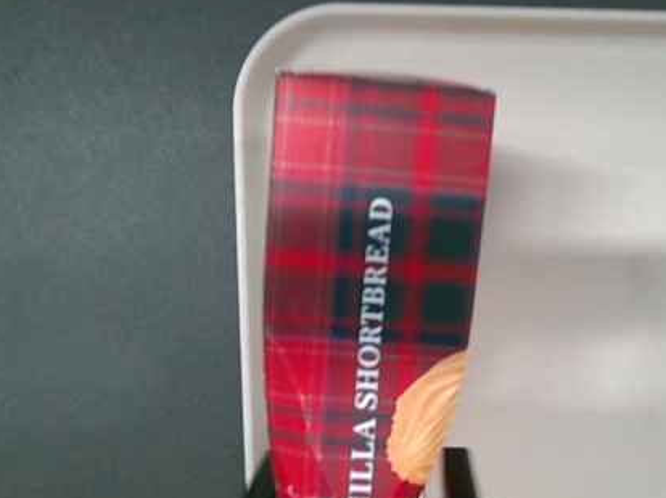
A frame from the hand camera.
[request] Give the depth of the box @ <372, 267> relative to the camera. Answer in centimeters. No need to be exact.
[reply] 11 cm
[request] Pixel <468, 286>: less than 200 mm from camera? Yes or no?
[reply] yes
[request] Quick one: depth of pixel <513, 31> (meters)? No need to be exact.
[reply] 0.21 m
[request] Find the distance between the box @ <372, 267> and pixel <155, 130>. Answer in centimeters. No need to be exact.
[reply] 13 cm
